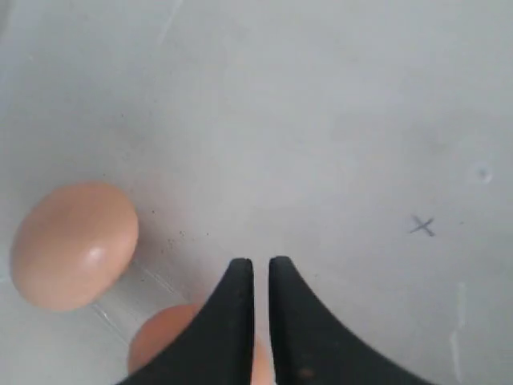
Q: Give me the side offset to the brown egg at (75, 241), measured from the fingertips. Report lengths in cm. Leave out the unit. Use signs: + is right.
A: -6.8
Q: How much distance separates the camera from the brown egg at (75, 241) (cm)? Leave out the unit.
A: 14.7
